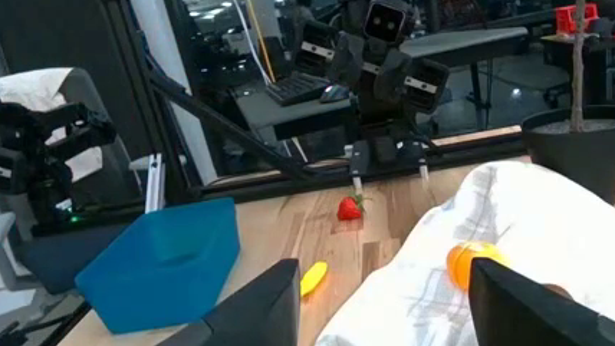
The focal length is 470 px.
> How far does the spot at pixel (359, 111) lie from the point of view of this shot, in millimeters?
726 millimeters or so.
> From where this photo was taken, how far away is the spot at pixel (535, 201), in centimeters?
Close to 46.9 centimeters.
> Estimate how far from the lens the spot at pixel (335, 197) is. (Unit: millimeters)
Close to 727 millimeters.
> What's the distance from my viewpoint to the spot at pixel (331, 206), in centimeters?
I'd say 69.7 centimeters.
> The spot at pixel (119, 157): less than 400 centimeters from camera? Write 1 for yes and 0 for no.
1
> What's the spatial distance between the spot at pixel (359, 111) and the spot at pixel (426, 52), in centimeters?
It's about 59.4 centimeters.
